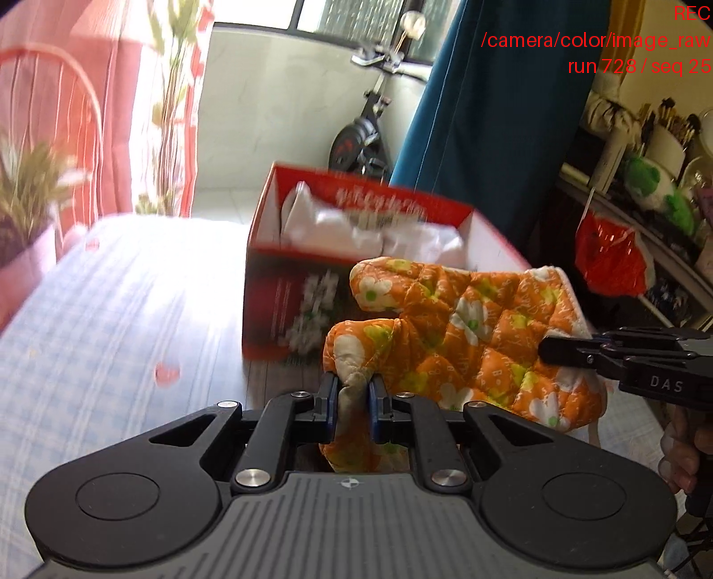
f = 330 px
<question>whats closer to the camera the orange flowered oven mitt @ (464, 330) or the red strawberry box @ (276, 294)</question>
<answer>The orange flowered oven mitt</answer>
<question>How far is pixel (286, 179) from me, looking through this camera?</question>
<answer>0.417 m</answer>
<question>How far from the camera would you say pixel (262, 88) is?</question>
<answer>1.598 m</answer>
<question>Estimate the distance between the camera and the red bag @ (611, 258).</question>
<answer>0.429 m</answer>
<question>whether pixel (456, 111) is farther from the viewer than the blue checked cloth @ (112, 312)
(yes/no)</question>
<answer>Yes</answer>
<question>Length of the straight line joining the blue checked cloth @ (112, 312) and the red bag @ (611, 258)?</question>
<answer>0.717 m</answer>
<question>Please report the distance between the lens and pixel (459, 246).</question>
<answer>0.396 m</answer>
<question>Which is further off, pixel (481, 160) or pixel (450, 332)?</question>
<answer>Pixel (481, 160)</answer>
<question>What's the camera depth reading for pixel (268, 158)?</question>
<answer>1.891 m</answer>
